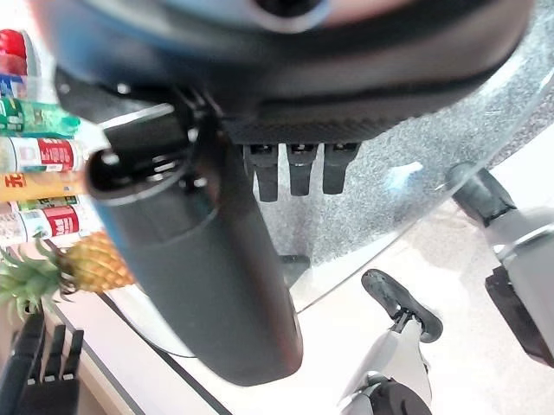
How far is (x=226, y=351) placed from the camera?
0.262 feet

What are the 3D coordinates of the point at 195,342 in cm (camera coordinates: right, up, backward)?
(-2.4, -3.7, -7.6)

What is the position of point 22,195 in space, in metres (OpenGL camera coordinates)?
(-0.417, 0.031, -0.427)

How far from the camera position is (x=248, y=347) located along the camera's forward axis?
0.265 feet

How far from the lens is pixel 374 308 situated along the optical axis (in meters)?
0.691

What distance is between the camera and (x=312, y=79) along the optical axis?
4.6 cm

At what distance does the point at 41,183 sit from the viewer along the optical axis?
43.8 centimetres

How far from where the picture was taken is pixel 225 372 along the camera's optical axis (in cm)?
9.0

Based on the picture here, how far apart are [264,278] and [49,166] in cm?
53.3

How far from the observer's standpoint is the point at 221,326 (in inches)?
2.87

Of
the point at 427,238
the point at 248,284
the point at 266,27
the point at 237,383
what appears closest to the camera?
the point at 266,27

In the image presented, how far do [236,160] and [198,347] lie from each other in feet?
0.187

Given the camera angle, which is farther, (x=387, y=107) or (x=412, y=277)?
(x=412, y=277)

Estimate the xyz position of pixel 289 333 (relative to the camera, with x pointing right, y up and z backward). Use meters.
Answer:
(0.005, -0.042, -0.092)

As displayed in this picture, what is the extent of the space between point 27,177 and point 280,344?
53.3 centimetres

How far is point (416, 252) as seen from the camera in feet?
2.035

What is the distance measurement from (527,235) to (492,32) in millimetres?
357

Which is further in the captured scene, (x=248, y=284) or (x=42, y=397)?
(x=42, y=397)

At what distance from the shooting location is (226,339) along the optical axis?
0.251 ft

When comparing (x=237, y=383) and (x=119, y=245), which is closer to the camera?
(x=119, y=245)

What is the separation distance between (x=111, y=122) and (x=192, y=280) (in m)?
0.037

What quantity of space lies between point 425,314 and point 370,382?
0.338m

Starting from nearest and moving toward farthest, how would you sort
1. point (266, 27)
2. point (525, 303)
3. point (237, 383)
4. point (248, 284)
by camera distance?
1. point (266, 27)
2. point (248, 284)
3. point (237, 383)
4. point (525, 303)
